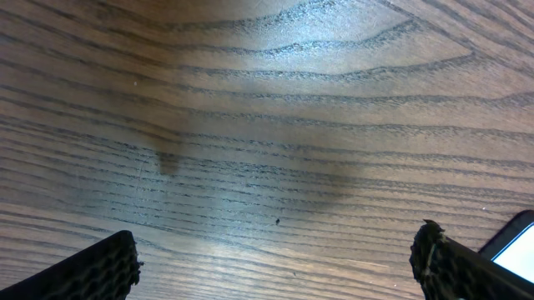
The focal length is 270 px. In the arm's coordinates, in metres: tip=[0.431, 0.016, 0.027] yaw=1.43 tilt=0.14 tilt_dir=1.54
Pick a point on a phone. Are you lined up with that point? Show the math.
Phone: pixel (509, 249)
Where the gripper would land: (255, 192)
Error right in the image ≈ 0.151 m
Error up in the image ≈ -0.049 m
Image right, in the arm's axes = (cos(yaw), sin(yaw)) = (cos(1.43), sin(1.43)) = (0.140, 0.990)
Image up, in the arm's axes = (-sin(yaw), cos(yaw)) = (-0.990, 0.140)
Move = error right * image right + error up * image up = 0.151 * (0.140, 0.990) + (-0.049) * (-0.990, 0.140) = (0.070, 0.143) m
New position = tip + move = (0.431, 0.016) + (0.070, 0.143) = (0.501, 0.159) m
Length of the move = sqrt(0.070^2 + 0.143^2) = 0.159 m
Lined up (within 0.02 m)? 0.159 >= 0.02, so no
